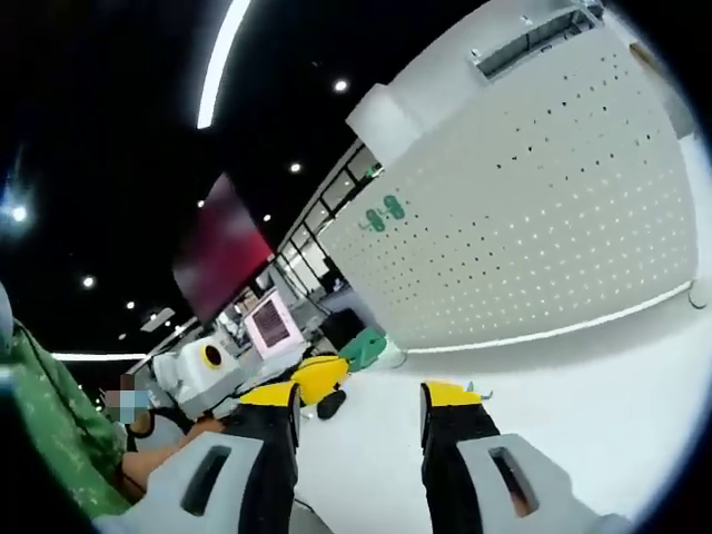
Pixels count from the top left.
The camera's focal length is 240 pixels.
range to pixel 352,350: 18.9 cm.
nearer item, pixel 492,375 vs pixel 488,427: Pixel 488,427.
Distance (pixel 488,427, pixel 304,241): 562.9 cm.
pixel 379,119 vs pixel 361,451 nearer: Pixel 361,451.
